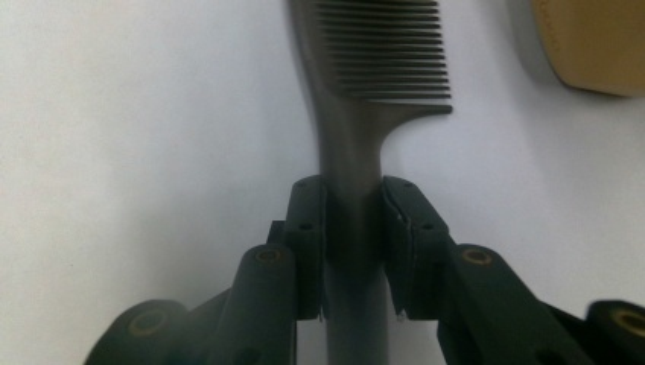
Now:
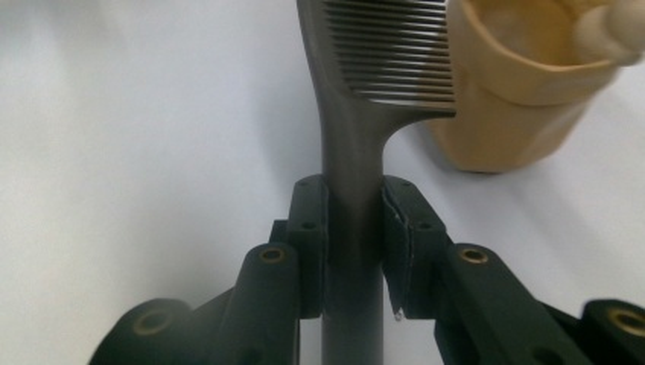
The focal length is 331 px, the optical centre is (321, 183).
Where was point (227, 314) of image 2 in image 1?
on the gripper
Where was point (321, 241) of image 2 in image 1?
on the gripper
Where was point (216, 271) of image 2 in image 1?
[151, 210]
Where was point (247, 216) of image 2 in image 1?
[199, 127]
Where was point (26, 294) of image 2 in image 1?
out of view
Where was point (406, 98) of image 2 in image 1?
moved
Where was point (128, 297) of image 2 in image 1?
[23, 234]
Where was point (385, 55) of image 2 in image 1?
moved
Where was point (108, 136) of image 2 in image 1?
out of view
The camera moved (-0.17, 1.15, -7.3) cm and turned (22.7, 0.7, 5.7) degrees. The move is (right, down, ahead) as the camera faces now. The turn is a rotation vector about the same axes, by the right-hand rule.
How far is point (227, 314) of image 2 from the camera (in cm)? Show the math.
In image 1: it moves with the camera, so can't triangulate
Depth by eye: about 5.4 cm
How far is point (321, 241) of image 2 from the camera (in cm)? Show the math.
In image 1: it moves with the camera, so can't triangulate
Depth by eye: about 7.6 cm
